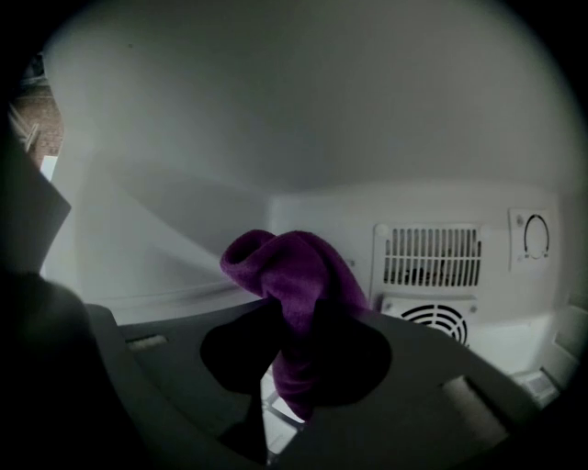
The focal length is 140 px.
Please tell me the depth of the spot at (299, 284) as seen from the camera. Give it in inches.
3.4 inches
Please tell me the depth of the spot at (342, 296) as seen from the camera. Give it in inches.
3.5 inches
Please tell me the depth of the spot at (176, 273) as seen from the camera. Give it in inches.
3.8 inches
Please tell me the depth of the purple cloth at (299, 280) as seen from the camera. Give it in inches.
3.4 inches
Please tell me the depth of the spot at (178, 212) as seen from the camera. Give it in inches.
3.7 inches
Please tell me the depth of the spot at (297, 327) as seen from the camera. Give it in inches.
3.3 inches
